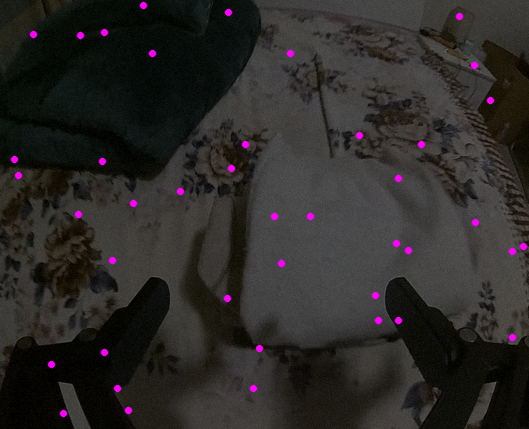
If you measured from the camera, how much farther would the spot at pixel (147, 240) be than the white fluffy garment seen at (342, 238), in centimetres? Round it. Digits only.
16

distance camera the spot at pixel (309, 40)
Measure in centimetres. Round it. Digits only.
73

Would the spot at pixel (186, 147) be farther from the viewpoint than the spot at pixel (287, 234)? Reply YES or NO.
YES

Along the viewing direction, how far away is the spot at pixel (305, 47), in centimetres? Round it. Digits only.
70

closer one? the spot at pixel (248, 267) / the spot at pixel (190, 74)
spot at pixel (248, 267)

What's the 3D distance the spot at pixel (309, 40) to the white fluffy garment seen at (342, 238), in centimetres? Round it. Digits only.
78

